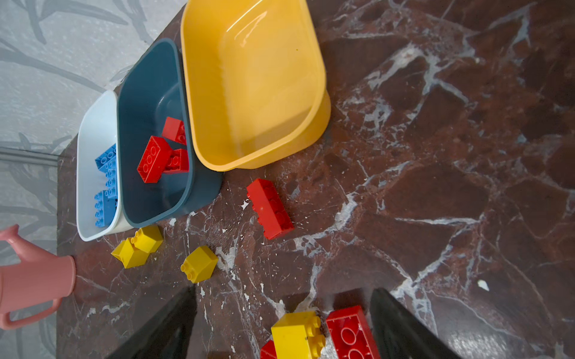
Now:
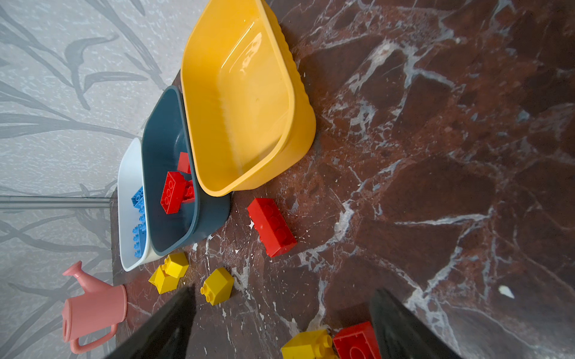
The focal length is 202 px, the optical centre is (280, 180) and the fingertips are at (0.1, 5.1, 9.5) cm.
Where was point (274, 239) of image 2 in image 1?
[275, 222]
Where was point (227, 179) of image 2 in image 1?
[226, 155]
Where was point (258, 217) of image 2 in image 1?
[258, 198]
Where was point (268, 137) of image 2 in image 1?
[273, 118]
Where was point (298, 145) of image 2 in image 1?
[314, 131]
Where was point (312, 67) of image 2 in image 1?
[332, 54]
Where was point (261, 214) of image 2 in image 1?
[262, 195]
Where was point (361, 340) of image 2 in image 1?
[354, 321]
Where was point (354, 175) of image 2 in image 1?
[362, 169]
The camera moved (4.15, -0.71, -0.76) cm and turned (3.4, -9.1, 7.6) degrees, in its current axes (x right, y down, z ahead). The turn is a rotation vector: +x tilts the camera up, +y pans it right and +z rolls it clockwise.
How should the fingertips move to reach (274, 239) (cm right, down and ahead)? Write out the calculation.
Match in image 1: (275, 222)
Lens distortion: small
Corrected for the turn = (275, 222) rotated by (-3.4, 9.1, -7.6) degrees = (314, 233)
Parallax in x = 314 − 274 = 40 px
Pixels from centre = 314 − 280 = 34 px
Depth = (focal length × move right − pixels from centre × move ahead) / parallax = (202 × 4.15 − 34 × (-0.76)) / 40 = (838.3 − (-25.84)) / 40 = 864.14 / 40 = 21.6 cm
Right of the camera ≈ -0.7 cm
Down from the camera ≈ 5.8 cm
Offset = (right, down, depth) − fingertips = (-0.7, 5.8, 21.6) − (0.1, 5.1, 9.5) = (-0.8, 0.7, 12.1) cm
Is that point where the fingertips would close? no
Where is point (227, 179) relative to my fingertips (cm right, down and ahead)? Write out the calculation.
Match in image 1: (226, 155)
Lens distortion: small
Corrected for the turn = (226, 155) rotated by (-3.4, 9.1, -7.6) degrees = (257, 173)
Parallax in x = 257 − 227 = 30 px
Pixels from centre = 257 − 280 = -23 px
Depth = (focal length × move right − pixels from centre × move ahead) / parallax = (202 × 4.15 − (-23) × (-0.76)) / 30 = (838.3 − 17.48) / 30 = 820.82 / 30 = 27.4 cm
Right of the camera = (x − centre x) × depth / focal length = (227 − 280) × 27.4 / 202 = -7.2 cm
Down from the camera = (y − centre y) × depth / focal length = (179 − 180) × 27.4 / 202 = -0.1 cm
Offset = (right, down, depth) − fingertips = (-7.2, -0.1, 27.4) − (0.1, 5.1, 9.5) = (-7.3, -5.2, 17.9) cm
Is that point where the fingertips would close? no
